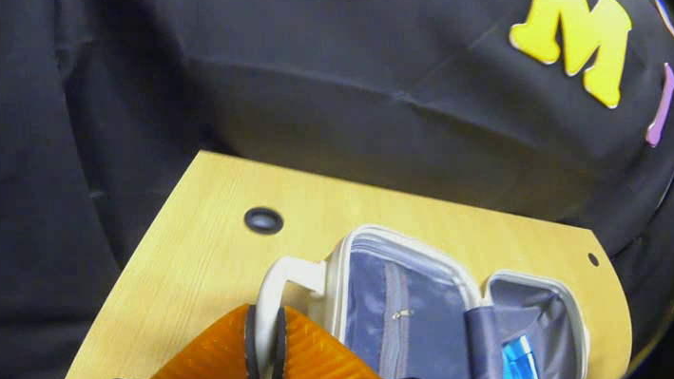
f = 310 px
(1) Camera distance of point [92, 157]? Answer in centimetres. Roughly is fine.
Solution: 40
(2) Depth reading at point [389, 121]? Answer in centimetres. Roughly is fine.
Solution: 44
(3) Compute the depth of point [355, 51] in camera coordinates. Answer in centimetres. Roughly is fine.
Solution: 37
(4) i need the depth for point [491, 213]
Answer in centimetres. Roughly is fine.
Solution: 59
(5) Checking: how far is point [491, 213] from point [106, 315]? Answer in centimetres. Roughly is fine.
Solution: 68
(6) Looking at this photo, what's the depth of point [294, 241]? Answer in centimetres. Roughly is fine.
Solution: 37
